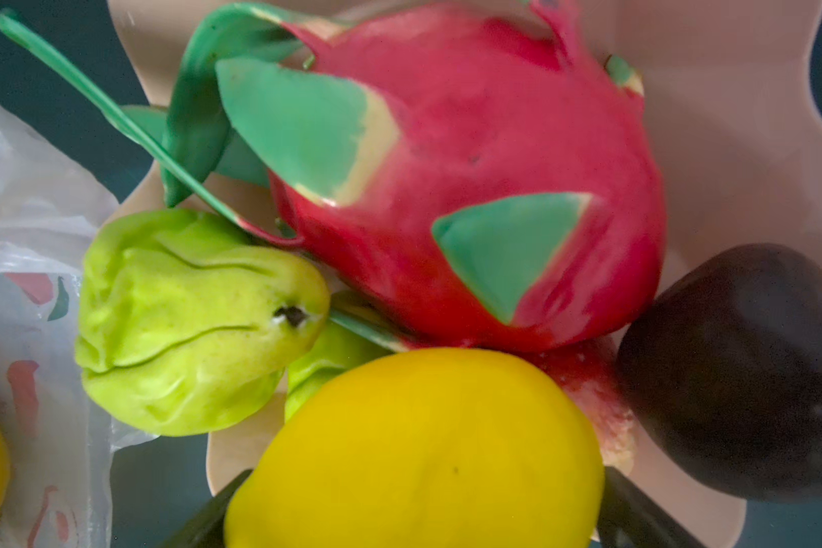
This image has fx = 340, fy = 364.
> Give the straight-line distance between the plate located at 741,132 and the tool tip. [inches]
5.6 inches.
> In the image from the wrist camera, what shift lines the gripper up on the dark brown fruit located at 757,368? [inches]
Right 2.8 inches / up 1.6 inches.
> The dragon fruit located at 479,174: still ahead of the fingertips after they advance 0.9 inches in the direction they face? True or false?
False.
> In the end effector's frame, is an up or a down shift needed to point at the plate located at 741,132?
Up.
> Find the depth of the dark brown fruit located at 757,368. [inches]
3.0 inches.
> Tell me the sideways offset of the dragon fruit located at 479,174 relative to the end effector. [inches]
Right 0.3 inches.
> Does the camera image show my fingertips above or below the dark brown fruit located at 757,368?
Below.
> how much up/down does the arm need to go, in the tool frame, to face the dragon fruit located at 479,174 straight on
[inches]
Up 3.1 inches.
